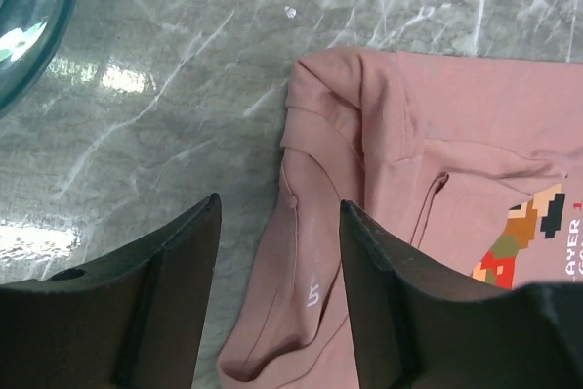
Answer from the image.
- the t-shirt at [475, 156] depth (from camera): 27.8 centimeters
